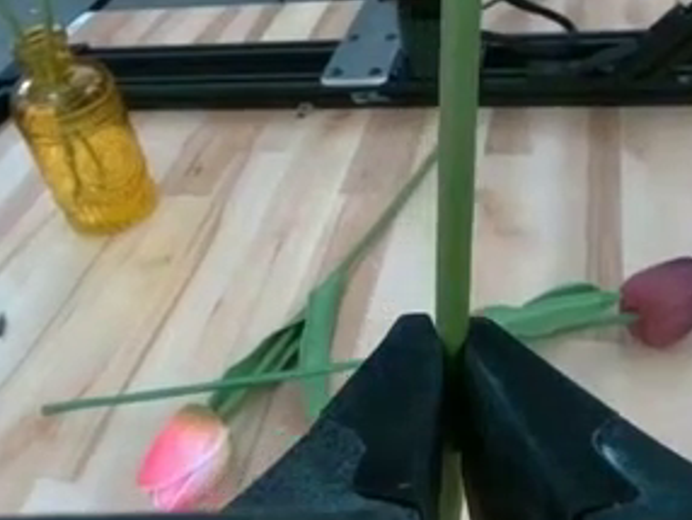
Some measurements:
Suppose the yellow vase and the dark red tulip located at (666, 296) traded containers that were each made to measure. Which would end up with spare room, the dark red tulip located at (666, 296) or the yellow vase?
the dark red tulip

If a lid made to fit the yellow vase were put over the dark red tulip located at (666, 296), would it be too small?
no

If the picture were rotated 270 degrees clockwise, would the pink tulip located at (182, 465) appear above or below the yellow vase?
above

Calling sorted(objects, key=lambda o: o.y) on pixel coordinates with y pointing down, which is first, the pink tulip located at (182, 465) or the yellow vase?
the yellow vase

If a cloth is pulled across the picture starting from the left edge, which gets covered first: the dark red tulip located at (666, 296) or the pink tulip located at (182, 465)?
the pink tulip

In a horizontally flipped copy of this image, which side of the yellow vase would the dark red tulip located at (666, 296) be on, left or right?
left

